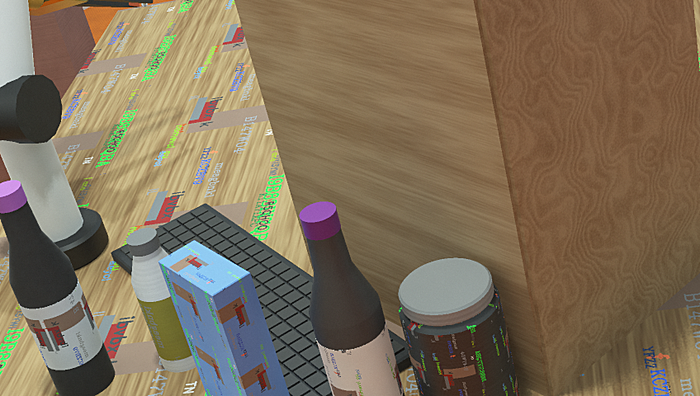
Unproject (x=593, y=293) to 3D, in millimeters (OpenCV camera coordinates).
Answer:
(212, 83, 1092)

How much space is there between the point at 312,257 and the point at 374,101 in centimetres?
15.3

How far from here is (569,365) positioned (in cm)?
109.6

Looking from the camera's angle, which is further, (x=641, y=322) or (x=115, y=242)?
(x=115, y=242)

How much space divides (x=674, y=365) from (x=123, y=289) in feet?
2.041

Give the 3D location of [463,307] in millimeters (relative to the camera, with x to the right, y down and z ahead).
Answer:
(91, 88, 1011)

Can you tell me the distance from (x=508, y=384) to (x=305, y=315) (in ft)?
0.864

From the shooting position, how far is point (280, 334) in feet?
4.054

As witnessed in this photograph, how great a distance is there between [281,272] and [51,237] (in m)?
0.305

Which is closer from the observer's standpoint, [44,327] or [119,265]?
[44,327]

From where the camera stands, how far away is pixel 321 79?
1116mm

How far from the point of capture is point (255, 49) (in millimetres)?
1178

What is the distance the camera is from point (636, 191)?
1.094m

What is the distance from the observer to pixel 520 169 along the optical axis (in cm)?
98.4

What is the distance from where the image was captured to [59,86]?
288.2 cm

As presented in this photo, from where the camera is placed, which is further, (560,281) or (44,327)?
(44,327)

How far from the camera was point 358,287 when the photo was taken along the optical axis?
101.5 cm

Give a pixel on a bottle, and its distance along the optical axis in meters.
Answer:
(347, 313), 1.012 meters
